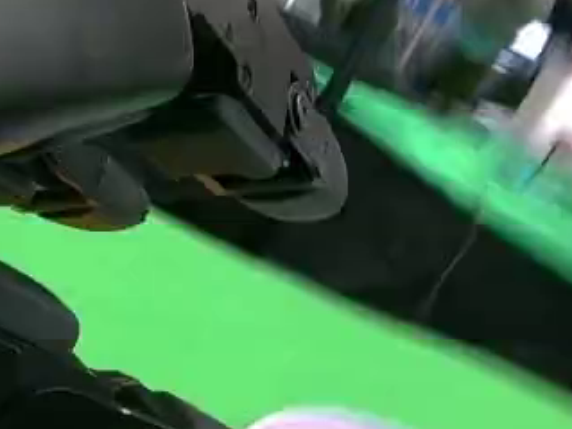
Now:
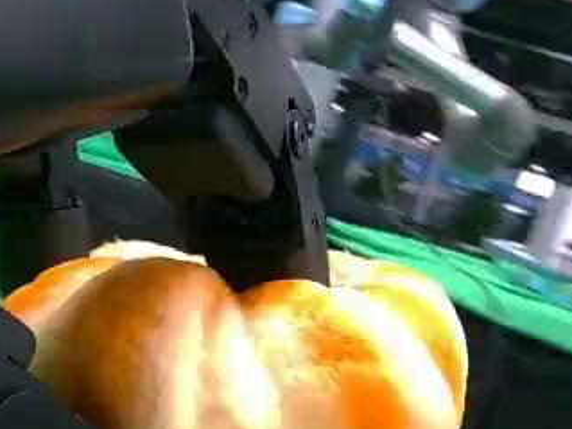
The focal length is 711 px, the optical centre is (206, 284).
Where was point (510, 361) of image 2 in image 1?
[480, 251]
